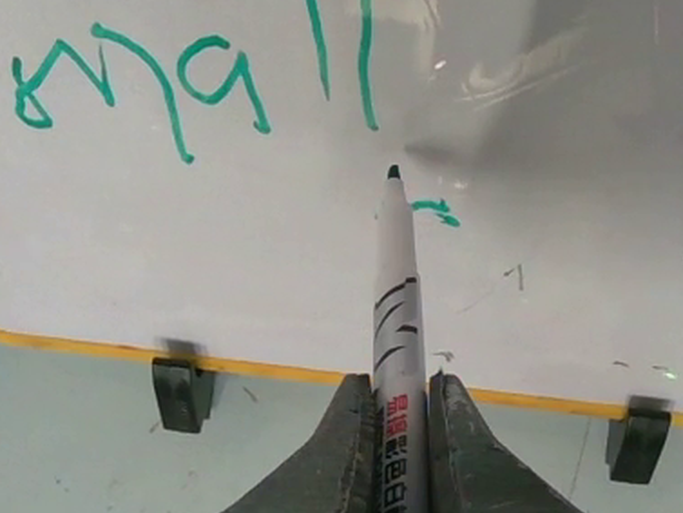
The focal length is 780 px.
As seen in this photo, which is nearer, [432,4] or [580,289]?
[432,4]

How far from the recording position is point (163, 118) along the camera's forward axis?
207mm

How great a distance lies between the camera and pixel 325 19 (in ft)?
0.589

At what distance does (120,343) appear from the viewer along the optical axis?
26.7cm

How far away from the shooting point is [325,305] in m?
0.237

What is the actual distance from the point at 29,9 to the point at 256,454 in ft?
0.528

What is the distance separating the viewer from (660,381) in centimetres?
22.7

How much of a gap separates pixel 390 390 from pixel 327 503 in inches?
1.73

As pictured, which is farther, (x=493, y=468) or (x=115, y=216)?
(x=115, y=216)

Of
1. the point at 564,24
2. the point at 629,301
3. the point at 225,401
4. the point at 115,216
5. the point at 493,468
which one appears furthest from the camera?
the point at 225,401

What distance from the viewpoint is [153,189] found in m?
0.223

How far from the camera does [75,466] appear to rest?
29.0cm

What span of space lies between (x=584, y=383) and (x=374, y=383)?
12.4cm

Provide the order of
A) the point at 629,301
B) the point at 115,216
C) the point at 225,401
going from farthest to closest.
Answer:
the point at 225,401 → the point at 115,216 → the point at 629,301

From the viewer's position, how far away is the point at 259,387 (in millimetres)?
283

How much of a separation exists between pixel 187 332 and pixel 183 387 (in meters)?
0.019

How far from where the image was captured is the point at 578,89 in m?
0.176

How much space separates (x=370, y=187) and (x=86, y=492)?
0.547ft

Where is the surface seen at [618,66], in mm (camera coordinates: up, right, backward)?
(42, 62, -171)

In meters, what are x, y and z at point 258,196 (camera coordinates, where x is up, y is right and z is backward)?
(0.016, -0.022, -0.216)

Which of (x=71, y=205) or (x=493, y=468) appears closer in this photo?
(x=493, y=468)

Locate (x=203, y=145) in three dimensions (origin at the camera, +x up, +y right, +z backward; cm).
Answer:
(2.9, -3.5, -21.0)
